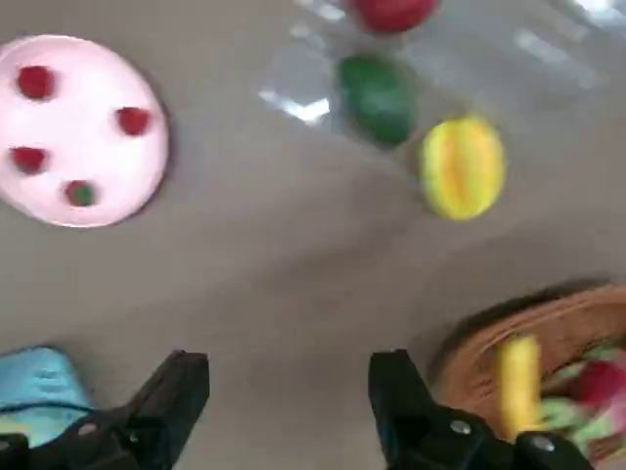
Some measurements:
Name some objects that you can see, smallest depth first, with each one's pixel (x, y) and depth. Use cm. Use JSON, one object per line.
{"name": "green avocado", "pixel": [378, 96], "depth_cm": 35.0}
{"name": "red strawberry", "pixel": [34, 82], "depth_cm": 38.9}
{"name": "red strawberry", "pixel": [133, 121], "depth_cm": 40.2}
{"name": "red strawberry", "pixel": [29, 161], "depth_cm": 40.8}
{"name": "pink plate", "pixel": [84, 137], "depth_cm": 41.6}
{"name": "red strawberry", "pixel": [79, 193], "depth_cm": 42.2}
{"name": "clear plastic bag", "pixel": [299, 81], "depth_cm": 42.2}
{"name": "clear plastic bag", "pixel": [516, 63], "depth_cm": 42.8}
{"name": "blue plastic object", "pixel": [38, 374], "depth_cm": 43.4}
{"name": "yellow banana", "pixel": [519, 357], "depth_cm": 44.4}
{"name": "red dragon fruit", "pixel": [593, 407], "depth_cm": 45.2}
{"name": "brown basket", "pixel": [563, 328], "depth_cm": 49.0}

